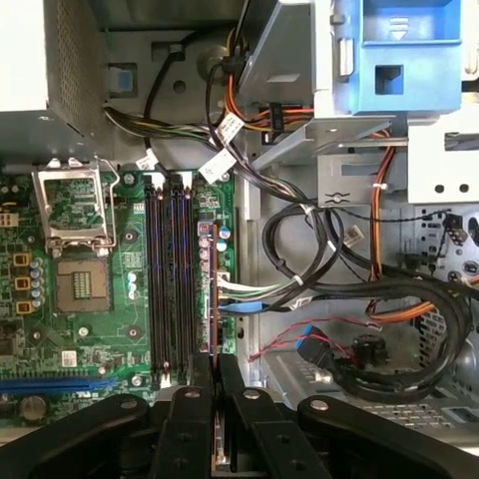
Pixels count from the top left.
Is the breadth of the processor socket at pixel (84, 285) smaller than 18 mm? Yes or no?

No

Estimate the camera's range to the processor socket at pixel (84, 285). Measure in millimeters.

The camera is 304 mm from the processor socket at pixel (84, 285).

